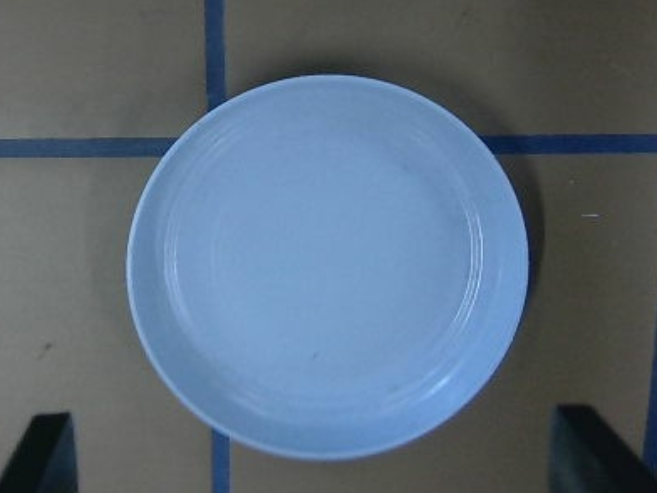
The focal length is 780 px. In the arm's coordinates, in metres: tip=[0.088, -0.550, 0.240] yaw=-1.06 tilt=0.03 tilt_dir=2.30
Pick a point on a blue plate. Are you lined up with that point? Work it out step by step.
Blue plate: pixel (325, 247)
Going straight down, the gripper lands at: (286, 201)
Gap right in the picture ≈ 0.019 m
Gap up in the picture ≈ -0.025 m
Picture right, in the arm's axes = (cos(yaw), sin(yaw)) = (cos(-1.06), sin(-1.06)) = (0.489, -0.872)
Picture up, in the arm's axes = (-sin(yaw), cos(yaw)) = (0.872, 0.489)
Move = gap right × picture right + gap up × picture up = 0.019 × (0.489, -0.872) + (-0.025) × (0.872, 0.489) = (-0.013, -0.029) m
New position = tip + move = (0.088, -0.550) + (-0.013, -0.029) = (0.075, -0.579) m
Length of the move = √((-0.013)² + (-0.029)²) = 0.032 m
Lined up (within 0.02 m)? 0.032 ≥ 0.02, so no
